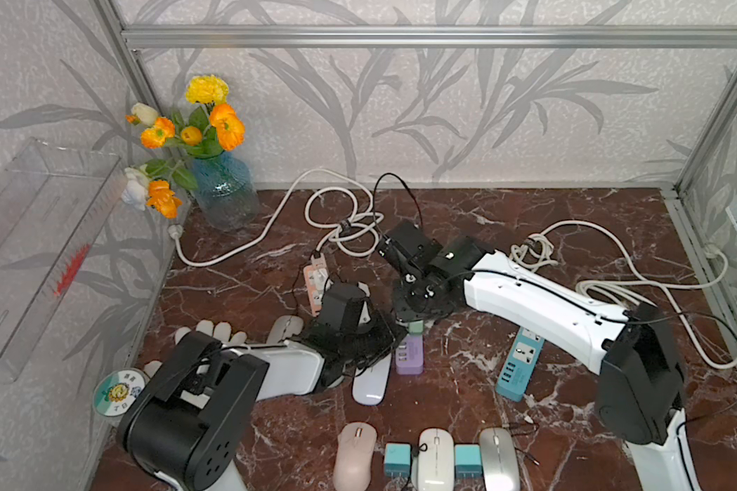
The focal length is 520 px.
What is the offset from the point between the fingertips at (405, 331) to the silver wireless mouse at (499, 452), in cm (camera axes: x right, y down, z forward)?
15.2, 16.9, -12.0
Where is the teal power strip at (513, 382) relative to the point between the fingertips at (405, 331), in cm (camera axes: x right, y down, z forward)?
18.8, 7.8, -5.2
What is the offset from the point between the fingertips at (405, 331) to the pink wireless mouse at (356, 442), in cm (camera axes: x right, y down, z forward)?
-7.7, 15.4, -11.9
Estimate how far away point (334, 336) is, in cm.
75.5
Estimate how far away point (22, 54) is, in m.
0.750
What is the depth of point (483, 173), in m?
1.257
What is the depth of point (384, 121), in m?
1.140
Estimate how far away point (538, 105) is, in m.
1.112
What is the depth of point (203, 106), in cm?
93.0
